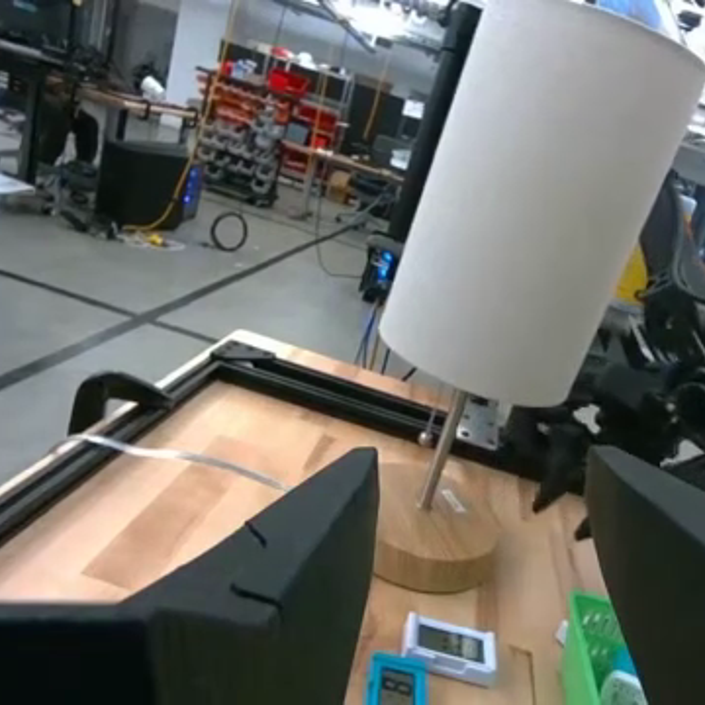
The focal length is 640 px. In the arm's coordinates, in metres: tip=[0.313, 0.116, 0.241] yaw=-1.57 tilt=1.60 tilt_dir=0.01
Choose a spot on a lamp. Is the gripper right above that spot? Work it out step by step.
Lamp: pixel (578, 89)
Going straight down, the gripper lands: below the picture
Error right in the picture ≈ 0.039 m
Error up in the picture ≈ 0.247 m
Picture right, in the arm's axes = (cos(yaw), sin(yaw)) = (cos(-1.57), sin(-1.57)) = (0.001, -1.000)
Picture up, in the arm's axes = (-sin(yaw), cos(yaw)) = (1.000, 0.001)
Move = error right × picture right + error up × picture up = 0.039 × (0.001, -1.000) + 0.247 × (1.000, 0.001) = (0.247, -0.039) m
Goal = tip + move = (0.313, 0.116) + (0.247, -0.039) = (0.560, 0.077) m
Length of the move = √(0.247² + (-0.039)²) = 0.250 m
Lined up (within 0.02 m)? 0.250 ≥ 0.02, so no
